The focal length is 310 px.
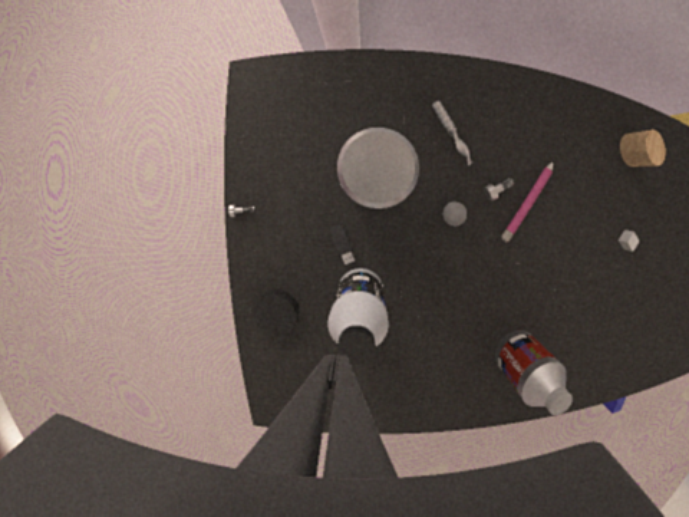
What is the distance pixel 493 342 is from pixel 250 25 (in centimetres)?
145.0

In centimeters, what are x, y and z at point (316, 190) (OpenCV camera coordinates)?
(-3.4, -8.1, 36.4)

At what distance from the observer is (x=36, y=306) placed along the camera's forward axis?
4.805ft

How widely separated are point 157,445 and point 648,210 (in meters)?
2.555

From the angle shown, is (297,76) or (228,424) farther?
(228,424)

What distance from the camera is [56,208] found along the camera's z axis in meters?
1.293

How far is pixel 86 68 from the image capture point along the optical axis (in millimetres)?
1113

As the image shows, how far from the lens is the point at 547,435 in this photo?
4.436 feet

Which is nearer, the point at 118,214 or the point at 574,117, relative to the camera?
the point at 574,117

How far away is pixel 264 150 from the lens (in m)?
0.358

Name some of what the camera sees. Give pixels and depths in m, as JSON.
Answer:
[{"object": "bolt", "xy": [236, 210], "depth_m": 0.366}, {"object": "bottle", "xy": [359, 316], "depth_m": 0.256}, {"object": "can", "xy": [378, 167], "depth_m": 0.236}, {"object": "marker", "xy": [527, 203], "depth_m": 0.336}, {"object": "ball", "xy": [454, 213], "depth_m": 0.330}]

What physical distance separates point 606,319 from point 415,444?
135.3cm

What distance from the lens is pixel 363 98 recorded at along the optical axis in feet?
1.106

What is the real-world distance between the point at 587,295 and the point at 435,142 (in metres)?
0.320

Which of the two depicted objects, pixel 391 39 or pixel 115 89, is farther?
pixel 115 89

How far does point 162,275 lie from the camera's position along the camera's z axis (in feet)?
4.278

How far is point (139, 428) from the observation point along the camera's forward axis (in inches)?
61.47

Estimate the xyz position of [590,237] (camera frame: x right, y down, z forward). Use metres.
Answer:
(0.350, -0.030, 0.345)
